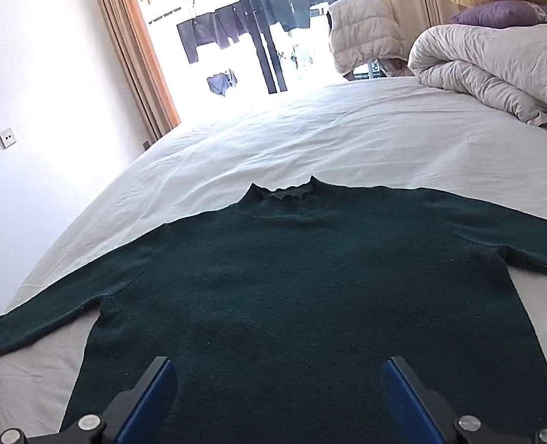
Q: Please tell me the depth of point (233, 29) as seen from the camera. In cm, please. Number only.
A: 307.3
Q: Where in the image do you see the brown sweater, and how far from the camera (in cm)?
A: No brown sweater in view.
